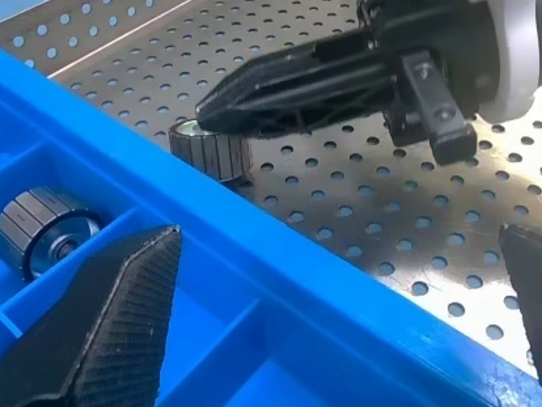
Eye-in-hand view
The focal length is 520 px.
- Please tell me the depth of the spot at pixel (212, 275) as seen from the camera.
- Approximately 16.1 centimetres
- Please tell me the depth of the spot at pixel (98, 101) as seen from the camera.
- Approximately 28.9 centimetres
- Please tell me the depth of the spot at pixel (203, 106) as seen from the camera.
- Approximately 20.3 centimetres
- Please tell me the depth of the spot at pixel (397, 41) as seen from the camera.
- Approximately 16.6 centimetres
- Please tell me the depth of the spot at pixel (492, 106) as seen from the camera.
- Approximately 18.1 centimetres
- Please tell me the depth of the spot at pixel (486, 296) as seen from the camera.
- Approximately 18.7 centimetres
